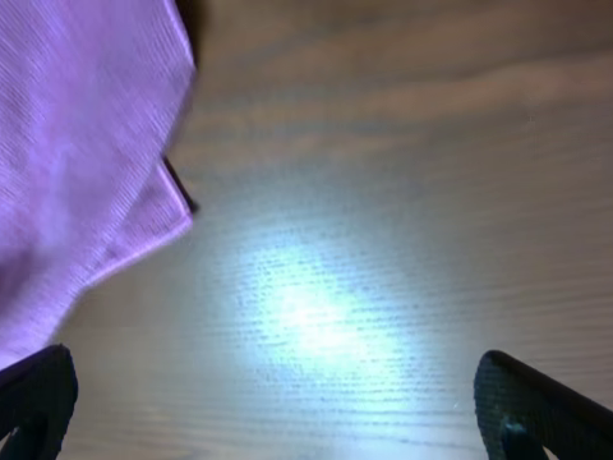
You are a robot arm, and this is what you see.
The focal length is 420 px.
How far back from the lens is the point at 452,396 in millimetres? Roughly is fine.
228 mm
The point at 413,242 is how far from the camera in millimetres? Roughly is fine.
201 mm
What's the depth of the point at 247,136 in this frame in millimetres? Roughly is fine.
196 mm
